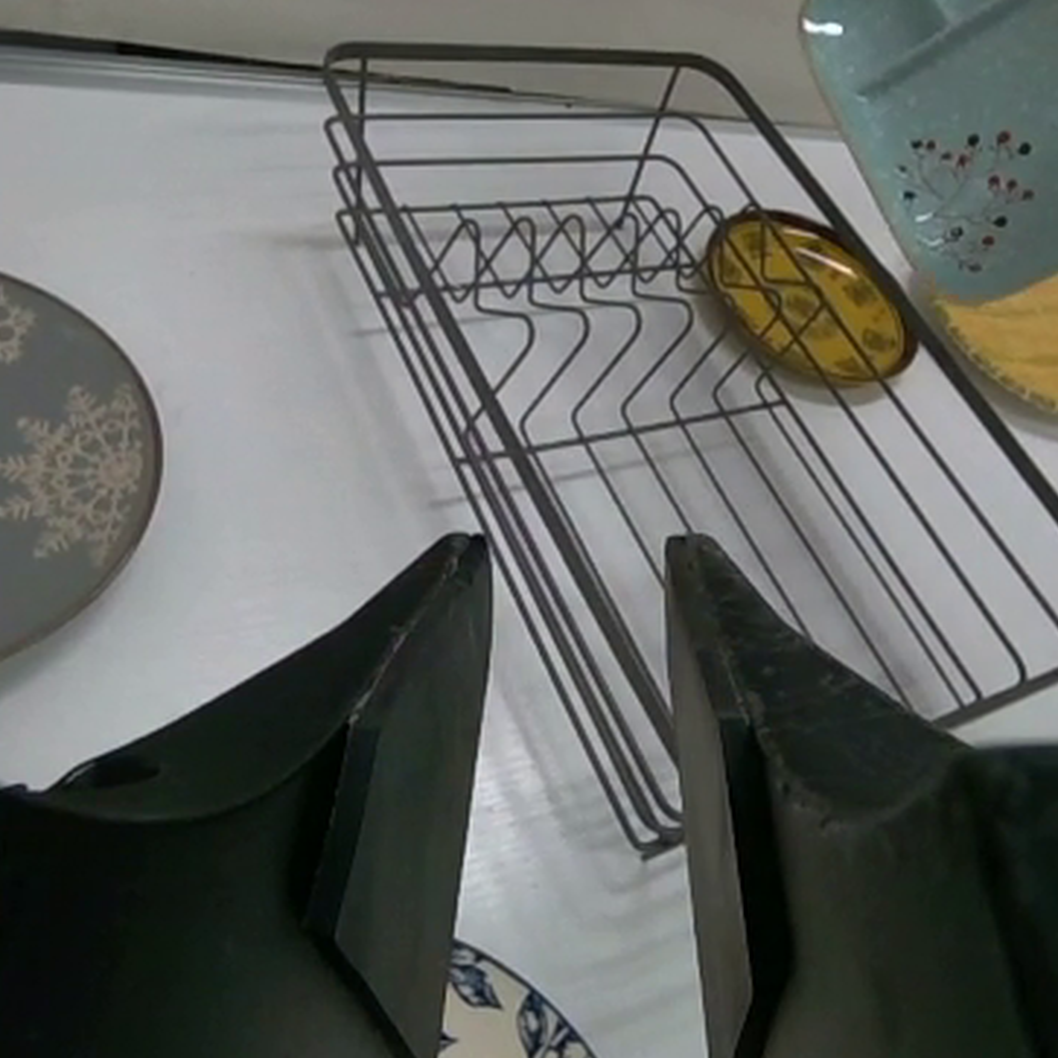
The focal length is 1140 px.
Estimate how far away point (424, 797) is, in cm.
10.8
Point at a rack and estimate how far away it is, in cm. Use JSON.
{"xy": [529, 237], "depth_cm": 67.9}
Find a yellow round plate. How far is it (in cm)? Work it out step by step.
Position in the image: (756, 278)
Edges: (721, 224), (891, 375)
Apparent size = sqrt((891 - 721)^2 + (375 - 224)^2) = 227 px
Actual size ≈ 14.5 cm
Depth = focal length * actual size / apparent size = 1140 * 14.5 / 227 = 72.8 cm
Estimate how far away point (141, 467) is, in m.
0.472
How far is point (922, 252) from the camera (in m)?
0.510
